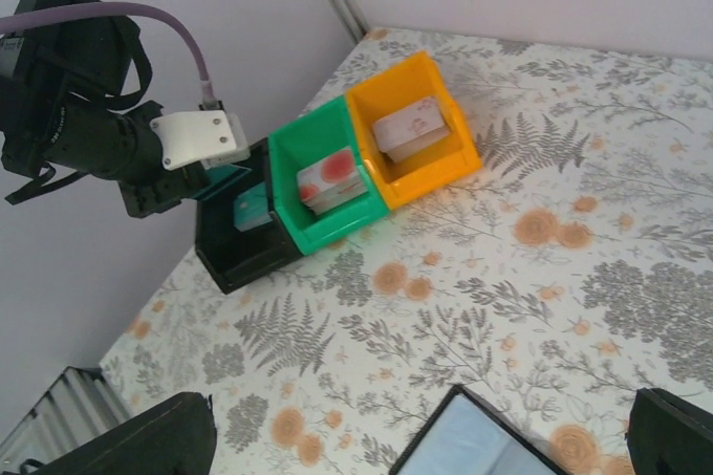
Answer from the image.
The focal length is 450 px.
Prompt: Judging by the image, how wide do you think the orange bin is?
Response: 122 mm

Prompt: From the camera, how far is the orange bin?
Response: 515 mm

